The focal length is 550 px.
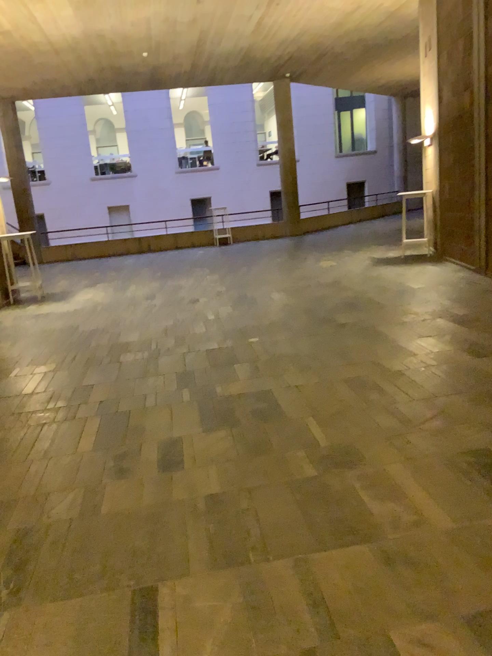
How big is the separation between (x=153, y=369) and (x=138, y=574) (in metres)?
2.78

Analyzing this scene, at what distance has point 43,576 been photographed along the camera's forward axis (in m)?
2.27

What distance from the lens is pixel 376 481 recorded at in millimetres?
2721

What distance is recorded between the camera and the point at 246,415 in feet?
12.2

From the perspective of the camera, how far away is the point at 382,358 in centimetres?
450

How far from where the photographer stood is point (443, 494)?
2.55 metres

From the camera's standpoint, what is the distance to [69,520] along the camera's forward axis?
266 centimetres

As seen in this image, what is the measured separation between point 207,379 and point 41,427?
1.33 m

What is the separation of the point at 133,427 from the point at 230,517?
1348 mm

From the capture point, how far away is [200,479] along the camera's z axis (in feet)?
9.63

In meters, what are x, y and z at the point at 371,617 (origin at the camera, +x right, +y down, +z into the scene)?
(0.44, 1.02, 1.88)

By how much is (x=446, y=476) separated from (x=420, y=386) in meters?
1.23

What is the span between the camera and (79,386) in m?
4.63

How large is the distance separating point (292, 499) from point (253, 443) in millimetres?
692

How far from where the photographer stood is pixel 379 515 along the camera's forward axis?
245cm

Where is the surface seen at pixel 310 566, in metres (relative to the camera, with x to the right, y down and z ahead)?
(0.26, 0.97, 2.16)

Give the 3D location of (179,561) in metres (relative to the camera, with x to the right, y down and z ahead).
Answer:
(-0.27, 1.00, 2.28)

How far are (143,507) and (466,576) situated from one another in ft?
4.89
